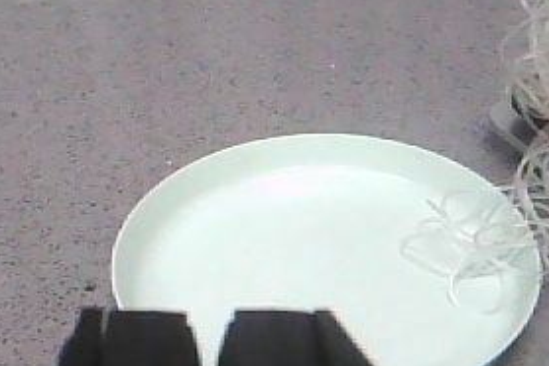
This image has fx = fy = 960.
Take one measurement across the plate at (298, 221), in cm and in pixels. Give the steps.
Real size ≈ 18.4 cm
Edges: (116, 239), (538, 287)
Size in the image = √((538 - 116)² + (287 - 239)²) = 425 px
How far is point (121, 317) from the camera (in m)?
0.11
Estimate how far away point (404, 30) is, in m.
0.64
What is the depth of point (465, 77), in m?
0.58
